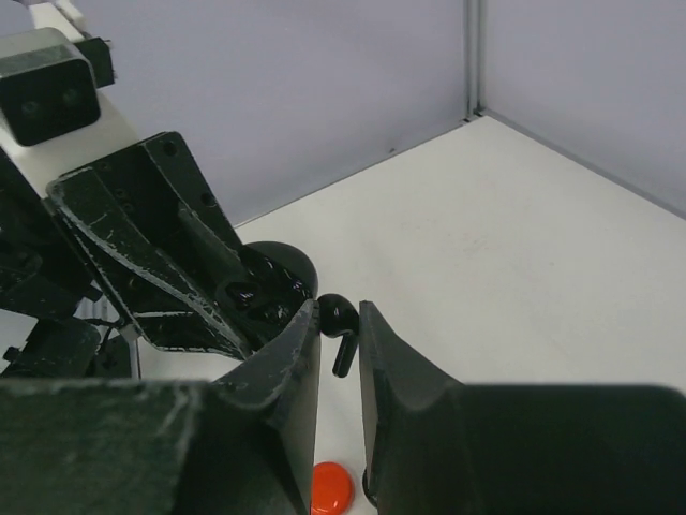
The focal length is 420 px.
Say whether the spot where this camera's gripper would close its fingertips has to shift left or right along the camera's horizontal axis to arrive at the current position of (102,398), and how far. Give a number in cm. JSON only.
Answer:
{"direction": "left", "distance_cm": 1.8}

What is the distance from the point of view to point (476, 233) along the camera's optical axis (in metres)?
0.58

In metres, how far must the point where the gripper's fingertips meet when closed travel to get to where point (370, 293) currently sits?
0.40

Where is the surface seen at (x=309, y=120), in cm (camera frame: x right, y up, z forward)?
(-6.3, 24.8, 74.0)

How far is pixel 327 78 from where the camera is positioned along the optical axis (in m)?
0.71

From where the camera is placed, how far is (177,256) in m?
0.23

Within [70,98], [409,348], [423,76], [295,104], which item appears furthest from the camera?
[423,76]

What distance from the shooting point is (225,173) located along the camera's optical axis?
735mm

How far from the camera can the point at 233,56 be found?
62.4cm

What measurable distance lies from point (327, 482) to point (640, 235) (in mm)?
476

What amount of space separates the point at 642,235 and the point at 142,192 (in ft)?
1.87

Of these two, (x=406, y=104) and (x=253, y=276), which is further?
(x=406, y=104)

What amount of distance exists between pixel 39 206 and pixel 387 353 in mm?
267

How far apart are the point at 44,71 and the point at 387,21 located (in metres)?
0.63

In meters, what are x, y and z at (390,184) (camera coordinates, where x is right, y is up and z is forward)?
(0.077, 0.128, 0.701)

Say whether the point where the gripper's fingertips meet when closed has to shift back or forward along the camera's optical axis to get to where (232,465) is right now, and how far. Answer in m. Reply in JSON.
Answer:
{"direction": "back", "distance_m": 0.106}

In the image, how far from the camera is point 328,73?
702 millimetres

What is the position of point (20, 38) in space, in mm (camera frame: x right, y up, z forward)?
(-140, 96, 179)

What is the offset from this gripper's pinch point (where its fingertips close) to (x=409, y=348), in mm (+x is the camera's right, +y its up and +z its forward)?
(17, -3, -50)

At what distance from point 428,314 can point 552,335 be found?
0.14 meters

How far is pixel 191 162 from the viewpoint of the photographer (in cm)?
22.3

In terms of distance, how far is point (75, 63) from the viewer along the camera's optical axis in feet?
0.61

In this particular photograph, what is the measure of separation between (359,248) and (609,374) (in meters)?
0.34

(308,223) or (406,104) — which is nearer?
(308,223)

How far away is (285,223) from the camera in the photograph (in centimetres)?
68.4

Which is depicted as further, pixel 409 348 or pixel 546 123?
pixel 546 123

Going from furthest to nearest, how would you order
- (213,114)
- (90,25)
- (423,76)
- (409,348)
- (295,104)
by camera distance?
(423,76), (295,104), (213,114), (90,25), (409,348)
